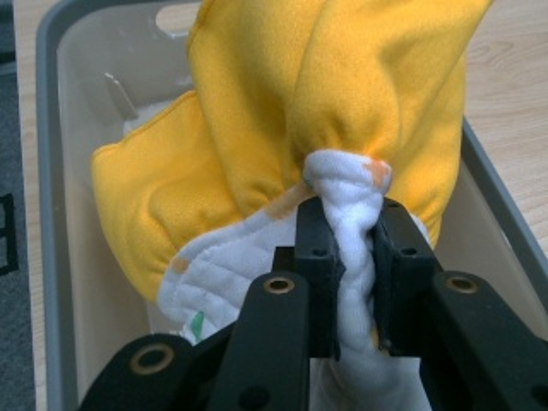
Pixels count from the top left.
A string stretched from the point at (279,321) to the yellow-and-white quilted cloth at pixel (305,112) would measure 45 mm.
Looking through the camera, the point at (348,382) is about 80 mm away.
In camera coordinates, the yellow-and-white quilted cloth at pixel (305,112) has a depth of 82 mm.
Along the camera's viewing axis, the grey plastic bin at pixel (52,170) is 167 mm out.
